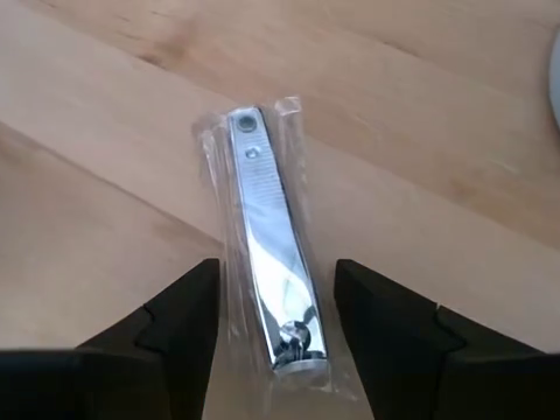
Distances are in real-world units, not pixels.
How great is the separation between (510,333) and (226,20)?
0.459 ft

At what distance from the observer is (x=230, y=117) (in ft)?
0.411

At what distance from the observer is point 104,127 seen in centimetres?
12.7

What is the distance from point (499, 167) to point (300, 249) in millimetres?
71

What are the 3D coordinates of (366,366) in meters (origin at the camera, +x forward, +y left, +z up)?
(0.087, -0.019, -0.036)

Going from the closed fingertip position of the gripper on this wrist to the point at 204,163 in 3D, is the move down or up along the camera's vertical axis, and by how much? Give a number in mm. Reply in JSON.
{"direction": "up", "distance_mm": 36}

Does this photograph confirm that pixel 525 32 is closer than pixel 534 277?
No

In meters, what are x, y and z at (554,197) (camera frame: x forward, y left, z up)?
(0.124, -0.085, 0.004)

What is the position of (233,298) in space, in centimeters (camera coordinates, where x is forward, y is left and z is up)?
(11.0, 1.4, -2.6)

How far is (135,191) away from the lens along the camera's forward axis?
0.392ft

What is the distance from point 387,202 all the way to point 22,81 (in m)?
0.137

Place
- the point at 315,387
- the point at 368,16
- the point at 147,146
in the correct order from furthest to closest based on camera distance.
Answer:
the point at 368,16, the point at 147,146, the point at 315,387

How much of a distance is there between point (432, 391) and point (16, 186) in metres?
0.131

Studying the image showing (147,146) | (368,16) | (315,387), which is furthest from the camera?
(368,16)

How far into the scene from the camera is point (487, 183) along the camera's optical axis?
0.125 meters

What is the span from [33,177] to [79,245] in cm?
3.1

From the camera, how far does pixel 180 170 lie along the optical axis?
122 mm

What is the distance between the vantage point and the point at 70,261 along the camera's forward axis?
0.111 metres

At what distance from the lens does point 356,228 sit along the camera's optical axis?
118 mm

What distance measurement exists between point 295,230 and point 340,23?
83mm

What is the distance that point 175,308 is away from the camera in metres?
0.073

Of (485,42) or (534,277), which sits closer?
(534,277)

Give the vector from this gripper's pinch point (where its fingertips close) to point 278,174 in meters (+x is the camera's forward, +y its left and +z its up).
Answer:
(0.009, 0.001, 0.031)

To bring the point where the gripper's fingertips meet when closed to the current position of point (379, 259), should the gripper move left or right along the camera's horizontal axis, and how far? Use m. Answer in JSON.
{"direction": "right", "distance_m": 0.029}

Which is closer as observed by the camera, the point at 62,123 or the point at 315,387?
the point at 315,387

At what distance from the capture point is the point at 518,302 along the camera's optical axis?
0.113 meters

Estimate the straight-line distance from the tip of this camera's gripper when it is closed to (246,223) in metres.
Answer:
0.019
